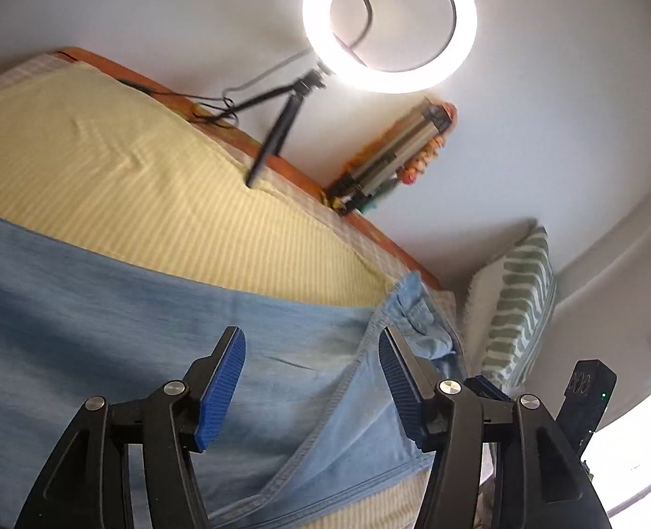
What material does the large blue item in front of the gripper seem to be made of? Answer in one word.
Denim
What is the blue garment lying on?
A yellow striped cloth
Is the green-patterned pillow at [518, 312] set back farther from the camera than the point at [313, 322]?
yes
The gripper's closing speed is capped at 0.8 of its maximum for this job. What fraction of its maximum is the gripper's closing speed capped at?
0.8 of its maximum
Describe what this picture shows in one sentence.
Two black gripper fingers with blue pads reach toward a blue denim garment lying on a yellow striped cloth, with a lit ring light on a tripod and a striped pillow near the wall.
